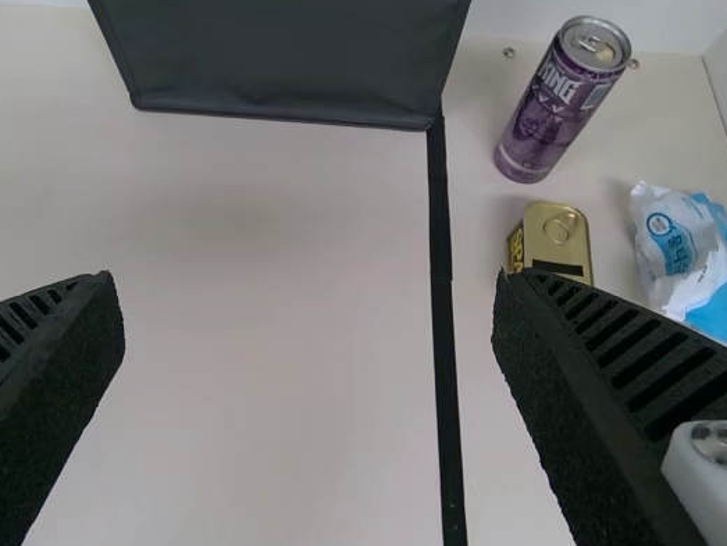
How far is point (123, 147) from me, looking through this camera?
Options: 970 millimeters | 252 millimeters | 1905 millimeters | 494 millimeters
494 millimeters
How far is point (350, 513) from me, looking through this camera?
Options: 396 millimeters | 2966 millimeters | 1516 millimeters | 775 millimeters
396 millimeters
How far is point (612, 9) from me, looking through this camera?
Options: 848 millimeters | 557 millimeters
557 millimeters
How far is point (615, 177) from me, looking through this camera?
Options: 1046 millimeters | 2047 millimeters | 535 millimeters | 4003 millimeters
535 millimeters
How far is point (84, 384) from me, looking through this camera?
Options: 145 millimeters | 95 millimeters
95 millimeters
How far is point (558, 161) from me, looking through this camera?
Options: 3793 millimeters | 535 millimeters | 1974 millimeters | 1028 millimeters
535 millimeters
